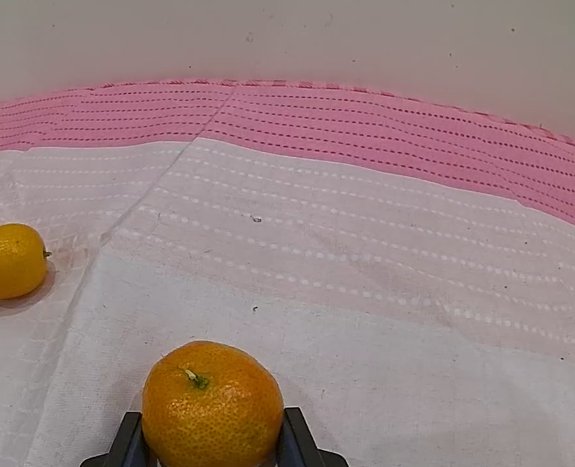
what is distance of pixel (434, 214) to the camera 22.0 cm.
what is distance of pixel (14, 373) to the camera 11.9 cm.
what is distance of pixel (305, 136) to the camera 28.8 cm.
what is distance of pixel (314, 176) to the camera 24.0 cm.
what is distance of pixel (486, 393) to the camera 13.0 cm.
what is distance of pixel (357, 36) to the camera 34.9 cm.
